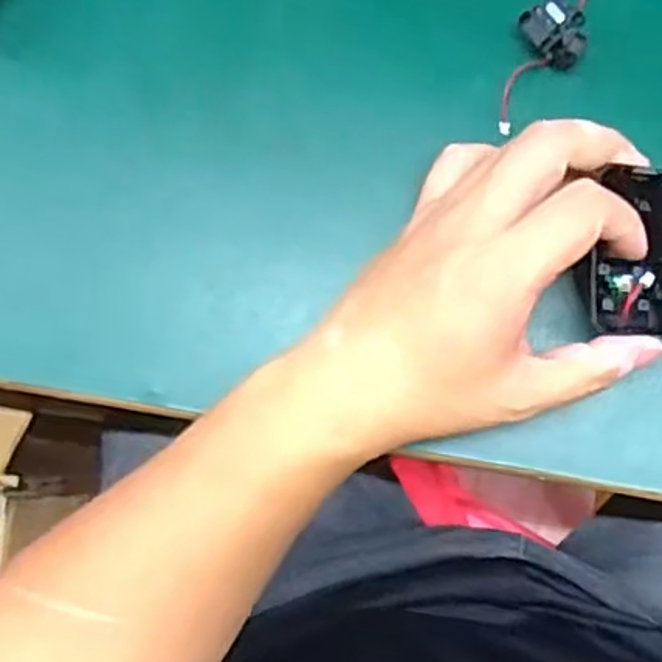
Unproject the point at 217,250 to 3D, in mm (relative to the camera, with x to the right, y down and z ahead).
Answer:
(-47, -34, 432)

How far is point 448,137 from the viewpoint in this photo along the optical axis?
1.355ft

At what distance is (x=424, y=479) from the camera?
1.044 m

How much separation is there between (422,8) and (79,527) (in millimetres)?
262

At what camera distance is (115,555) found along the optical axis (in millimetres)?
368

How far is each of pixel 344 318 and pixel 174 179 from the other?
0.115 m

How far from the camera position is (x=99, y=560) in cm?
36.8

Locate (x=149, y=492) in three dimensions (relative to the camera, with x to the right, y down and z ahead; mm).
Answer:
(-68, 64, 378)

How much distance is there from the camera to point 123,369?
0.433 m

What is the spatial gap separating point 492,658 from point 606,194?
227 mm

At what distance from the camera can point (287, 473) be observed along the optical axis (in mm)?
359

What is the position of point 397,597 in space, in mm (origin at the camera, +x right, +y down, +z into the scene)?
(38, 149, 503)

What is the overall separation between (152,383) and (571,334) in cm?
18.8

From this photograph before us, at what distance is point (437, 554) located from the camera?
55.5cm

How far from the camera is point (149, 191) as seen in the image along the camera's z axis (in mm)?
437

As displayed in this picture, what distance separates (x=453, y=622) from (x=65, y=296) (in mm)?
243

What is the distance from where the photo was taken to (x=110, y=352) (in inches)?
17.13
